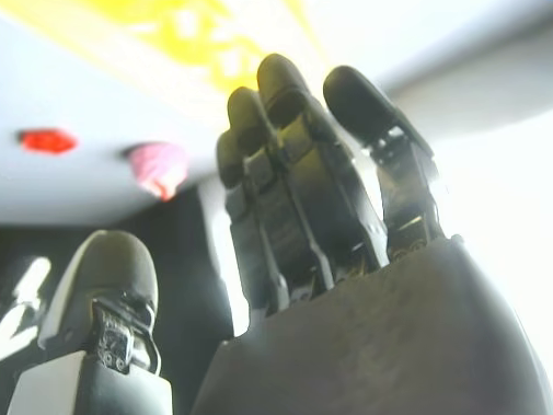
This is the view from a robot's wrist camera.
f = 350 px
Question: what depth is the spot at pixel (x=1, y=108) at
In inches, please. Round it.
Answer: about 12 inches

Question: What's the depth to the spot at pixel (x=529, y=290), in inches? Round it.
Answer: about 14 inches

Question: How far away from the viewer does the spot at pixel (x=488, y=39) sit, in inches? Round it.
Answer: about 13 inches

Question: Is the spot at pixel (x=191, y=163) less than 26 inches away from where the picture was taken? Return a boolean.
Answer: true

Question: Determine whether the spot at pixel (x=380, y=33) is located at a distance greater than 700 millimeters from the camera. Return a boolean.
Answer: false

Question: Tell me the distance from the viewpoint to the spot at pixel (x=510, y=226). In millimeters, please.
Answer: about 370 millimeters

